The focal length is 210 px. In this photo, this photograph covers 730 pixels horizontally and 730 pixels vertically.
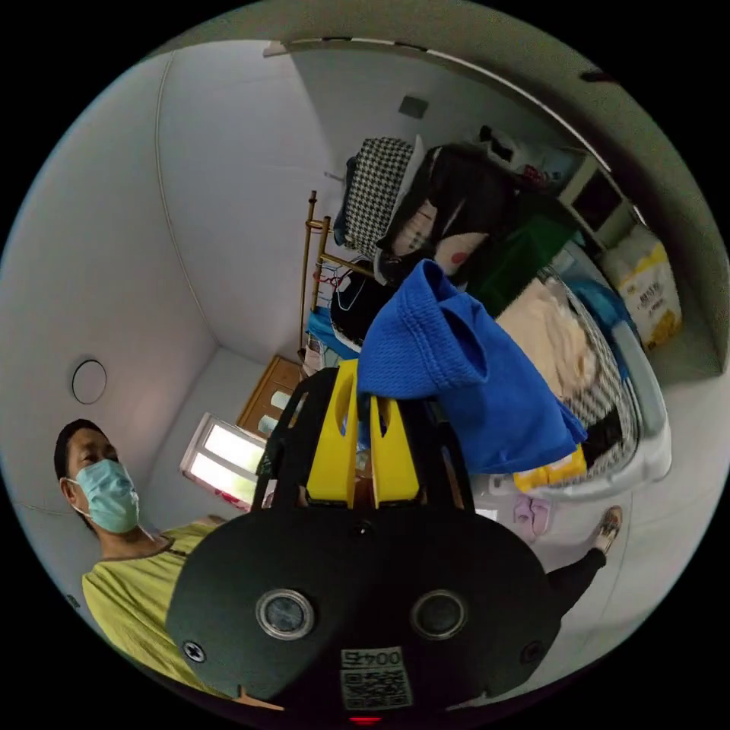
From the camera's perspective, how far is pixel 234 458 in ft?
10.056

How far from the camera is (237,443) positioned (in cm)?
310.9

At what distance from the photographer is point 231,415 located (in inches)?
116.93

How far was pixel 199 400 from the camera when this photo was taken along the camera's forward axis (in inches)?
115.84

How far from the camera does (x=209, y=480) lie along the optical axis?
275.6cm

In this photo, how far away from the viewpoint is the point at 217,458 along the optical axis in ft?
9.782

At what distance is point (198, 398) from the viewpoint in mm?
2937
